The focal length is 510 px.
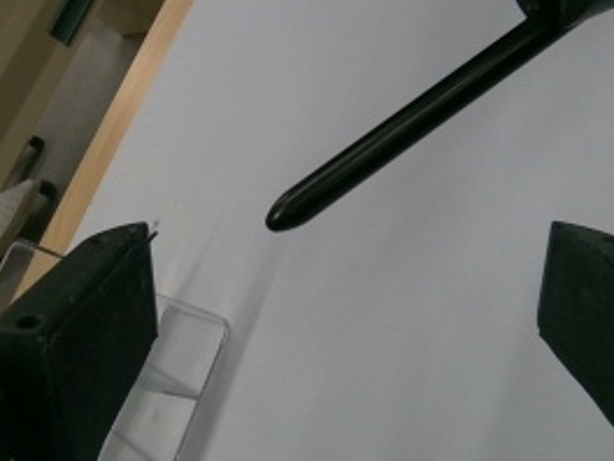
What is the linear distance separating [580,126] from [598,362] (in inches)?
6.28

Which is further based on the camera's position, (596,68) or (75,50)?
(75,50)

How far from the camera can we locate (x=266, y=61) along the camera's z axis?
1.163ft

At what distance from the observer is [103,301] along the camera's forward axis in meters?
0.077

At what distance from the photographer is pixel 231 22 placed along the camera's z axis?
0.401m

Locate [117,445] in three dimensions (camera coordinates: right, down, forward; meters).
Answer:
(-0.088, 0.100, 0.233)

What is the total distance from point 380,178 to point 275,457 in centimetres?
14.3

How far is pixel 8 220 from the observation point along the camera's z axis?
1685 millimetres

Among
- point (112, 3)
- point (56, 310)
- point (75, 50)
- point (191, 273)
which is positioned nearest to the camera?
point (56, 310)

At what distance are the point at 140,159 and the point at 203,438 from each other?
8.98 inches

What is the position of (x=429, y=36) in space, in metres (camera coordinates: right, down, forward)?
(0.067, -0.108, 0.279)

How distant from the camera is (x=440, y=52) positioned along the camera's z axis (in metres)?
0.270

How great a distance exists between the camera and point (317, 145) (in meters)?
0.295

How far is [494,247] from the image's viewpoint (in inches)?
8.40

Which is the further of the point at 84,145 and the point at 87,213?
the point at 84,145

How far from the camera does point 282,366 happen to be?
0.249m

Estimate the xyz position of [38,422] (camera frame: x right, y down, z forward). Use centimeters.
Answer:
(-3.5, 2.5, 6.6)

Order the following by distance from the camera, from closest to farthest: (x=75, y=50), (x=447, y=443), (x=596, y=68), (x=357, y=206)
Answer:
(x=447, y=443)
(x=596, y=68)
(x=357, y=206)
(x=75, y=50)

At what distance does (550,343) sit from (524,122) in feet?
0.514

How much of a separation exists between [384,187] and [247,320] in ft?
0.333

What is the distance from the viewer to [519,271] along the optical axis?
204mm

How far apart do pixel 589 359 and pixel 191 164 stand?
309 millimetres

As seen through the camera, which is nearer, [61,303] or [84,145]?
[61,303]
